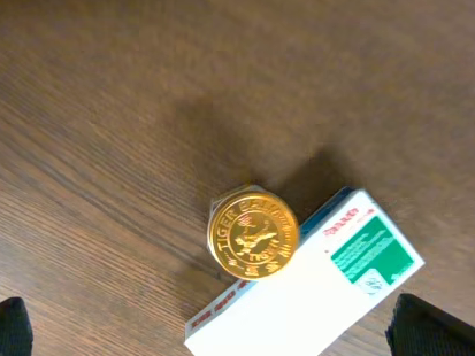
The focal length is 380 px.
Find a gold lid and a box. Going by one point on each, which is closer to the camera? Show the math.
Gold lid: at (252, 227), depth ≈ 16.5 cm
Box: at (277, 317), depth ≈ 18.8 cm
Comparison: 16.5 < 18.8
Answer: gold lid
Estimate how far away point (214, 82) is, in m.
0.21
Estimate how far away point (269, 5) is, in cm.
21.5
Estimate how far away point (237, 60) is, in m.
0.21
